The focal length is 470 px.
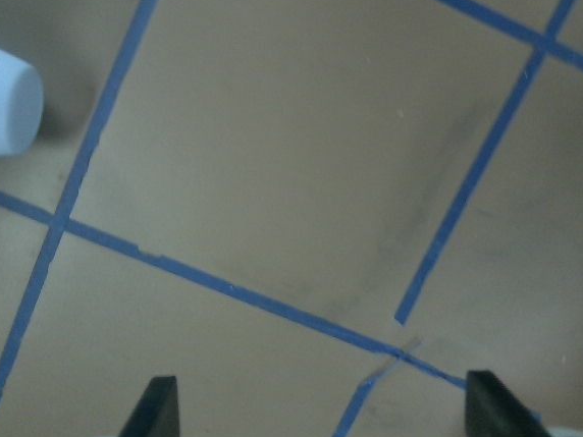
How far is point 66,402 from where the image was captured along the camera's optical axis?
33.7cm

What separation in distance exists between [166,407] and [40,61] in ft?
0.839

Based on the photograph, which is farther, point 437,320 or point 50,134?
point 437,320

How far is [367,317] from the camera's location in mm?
340

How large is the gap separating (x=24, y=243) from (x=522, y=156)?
1.125 ft

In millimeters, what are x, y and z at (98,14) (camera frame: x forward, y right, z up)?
(293, -121, 128)

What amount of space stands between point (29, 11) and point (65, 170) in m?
0.100

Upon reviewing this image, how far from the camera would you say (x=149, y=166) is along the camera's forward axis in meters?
0.311

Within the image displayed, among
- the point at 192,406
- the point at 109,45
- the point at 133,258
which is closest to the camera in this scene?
the point at 109,45

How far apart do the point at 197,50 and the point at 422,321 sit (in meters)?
0.242

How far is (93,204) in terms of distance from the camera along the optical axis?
313 mm

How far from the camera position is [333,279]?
333mm

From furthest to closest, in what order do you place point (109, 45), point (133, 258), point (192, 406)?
1. point (192, 406)
2. point (133, 258)
3. point (109, 45)

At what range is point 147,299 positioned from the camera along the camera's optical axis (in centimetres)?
32.7

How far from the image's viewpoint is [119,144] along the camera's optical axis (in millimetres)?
307

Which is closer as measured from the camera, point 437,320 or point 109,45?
point 109,45

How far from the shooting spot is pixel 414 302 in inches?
13.39

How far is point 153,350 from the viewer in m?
0.334

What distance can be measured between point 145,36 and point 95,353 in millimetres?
219

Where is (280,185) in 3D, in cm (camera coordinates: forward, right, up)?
(31.9, -0.7, 2.2)

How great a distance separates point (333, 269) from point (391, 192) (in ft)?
0.219

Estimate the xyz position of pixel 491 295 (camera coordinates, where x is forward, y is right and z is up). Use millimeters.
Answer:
(343, 144, -56)
